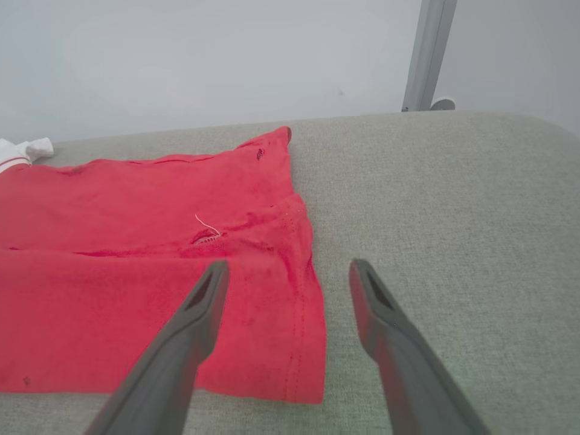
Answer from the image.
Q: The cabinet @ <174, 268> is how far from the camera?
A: No cabinet visible.
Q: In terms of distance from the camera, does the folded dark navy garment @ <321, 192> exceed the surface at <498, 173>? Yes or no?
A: Not in the image.
Q: Between the surface at <347, 85> and the surface at <102, 198>, how far is it?
A: 0.429m.
Q: How far off is the grey post @ <428, 54> from the surface at <518, 150>?
A: 0.296m.
Q: Locate a pale wall and estimate the distance from the camera (m).
A: <138, 60>, 0.468m
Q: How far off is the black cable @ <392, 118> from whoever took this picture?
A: Not visible.
